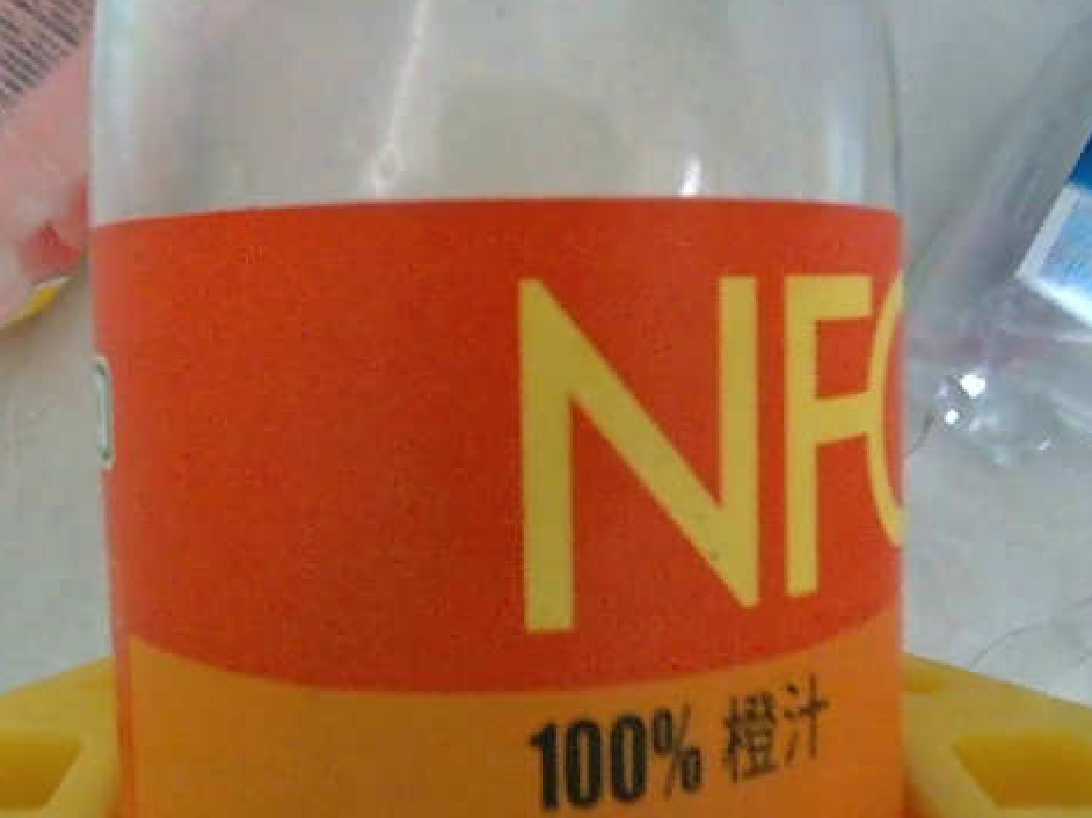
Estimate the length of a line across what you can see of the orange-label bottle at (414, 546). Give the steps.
Real size ≈ 4.9 cm
Edge pixels: (112, 546), (898, 546)
Size in the image = 898 − 112 = 786 px
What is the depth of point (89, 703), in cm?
7.4
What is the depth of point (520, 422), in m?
0.046
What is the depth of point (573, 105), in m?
0.054
